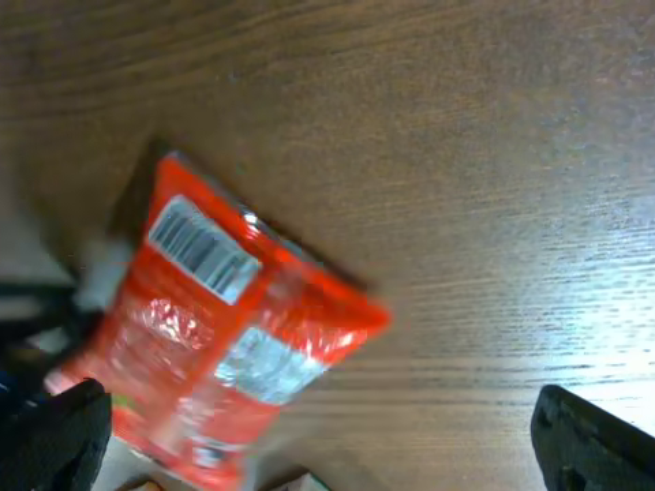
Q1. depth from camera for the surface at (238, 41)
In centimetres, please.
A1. About 16.5 cm.

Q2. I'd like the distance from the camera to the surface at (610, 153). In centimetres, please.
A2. About 16.0 cm.

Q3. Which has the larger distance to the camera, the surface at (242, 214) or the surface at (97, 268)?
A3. The surface at (97, 268).

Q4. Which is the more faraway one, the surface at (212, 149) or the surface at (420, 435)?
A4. The surface at (420, 435).

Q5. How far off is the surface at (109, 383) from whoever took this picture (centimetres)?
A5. About 20.8 cm.

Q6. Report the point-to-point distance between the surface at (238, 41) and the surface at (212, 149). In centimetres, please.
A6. About 4.3 cm.

